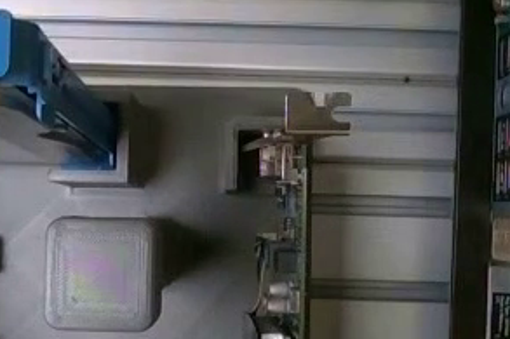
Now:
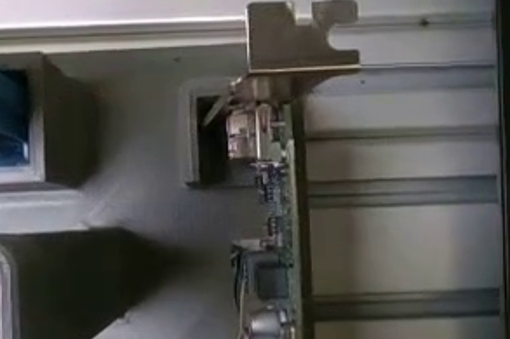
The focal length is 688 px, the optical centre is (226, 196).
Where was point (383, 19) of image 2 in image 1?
[376, 75]
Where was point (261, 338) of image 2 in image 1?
[276, 299]
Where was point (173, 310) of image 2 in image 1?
[206, 282]
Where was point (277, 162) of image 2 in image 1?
[294, 181]
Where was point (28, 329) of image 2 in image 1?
[156, 269]
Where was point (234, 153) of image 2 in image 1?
[263, 172]
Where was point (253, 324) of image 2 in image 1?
[271, 289]
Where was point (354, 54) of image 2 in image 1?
[348, 125]
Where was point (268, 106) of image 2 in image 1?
[292, 145]
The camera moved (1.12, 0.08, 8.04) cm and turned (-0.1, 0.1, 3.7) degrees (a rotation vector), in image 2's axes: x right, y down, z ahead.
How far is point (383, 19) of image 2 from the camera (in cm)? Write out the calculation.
Same point in image 1: (376, 75)
Lens distortion: small
Without the rotation = (376, 75) rotated by (0.1, -0.1, -3.7) degrees = (367, 64)
Shift in y = 64 - 19 = 45 px
Pixels from centre = 64 - 196 = -132 px
Depth = (focal length * move down - pixels from centre * move ahead) / shift = (688 * 0.08 - (-132) * 8.04) / 45 = (55.04 - (-1061.28)) / 45 = 1116.32 / 45 = 24.8 cm
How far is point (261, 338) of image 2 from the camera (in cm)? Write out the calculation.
Same point in image 1: (276, 299)
Lens distortion: small
Without the rotation = (276, 299) rotated by (0.1, -0.1, -3.7) degrees = (281, 294)
Shift in y = 294 - 338 = -44 px
Pixels from centre = 294 - 196 = 98 px
Depth = (focal length * move down - pixels from centre * move ahead) / shift = (688 * 0.08 - 98 * 8.04) / (-44) = (55.04 - 787.92) / (-44) = -732.88 / (-44) = 16.7 cm
